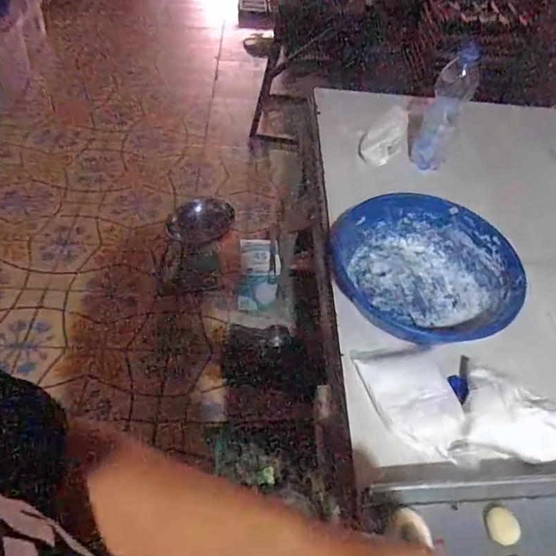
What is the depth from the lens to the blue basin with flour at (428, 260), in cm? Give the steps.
Opposite edges: (331, 269), (524, 269)
Real size across the line of sight: about 28.8 cm
Apparent size = 524 - 331 = 193 px
Focal length: about 490 px
Distance = focal length * real size / apparent size = 490 * 28.8 / 193 = 73.1 cm
